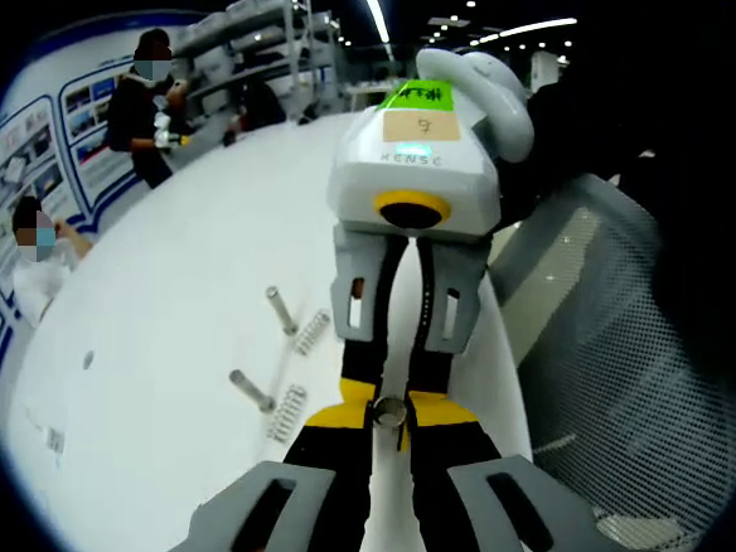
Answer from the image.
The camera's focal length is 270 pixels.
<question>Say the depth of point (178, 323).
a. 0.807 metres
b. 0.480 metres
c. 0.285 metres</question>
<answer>c.</answer>
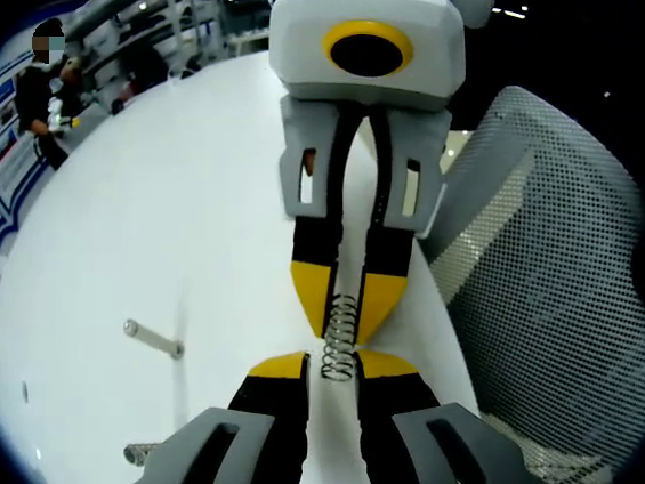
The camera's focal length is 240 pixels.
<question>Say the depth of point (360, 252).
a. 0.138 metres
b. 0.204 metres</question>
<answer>b.</answer>
